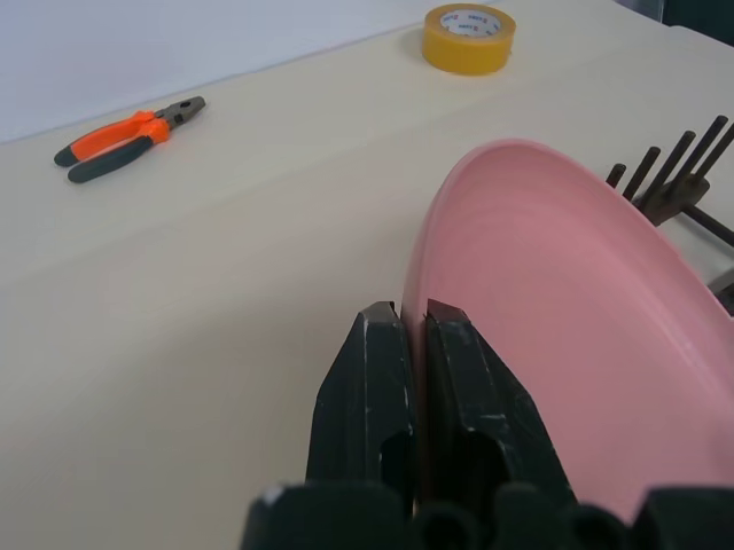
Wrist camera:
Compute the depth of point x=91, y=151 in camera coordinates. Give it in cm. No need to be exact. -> 42
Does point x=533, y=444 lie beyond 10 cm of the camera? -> No.
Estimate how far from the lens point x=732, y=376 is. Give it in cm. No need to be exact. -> 20
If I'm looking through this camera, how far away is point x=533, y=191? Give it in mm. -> 177
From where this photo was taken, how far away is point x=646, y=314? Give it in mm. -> 208
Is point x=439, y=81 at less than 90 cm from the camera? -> Yes.
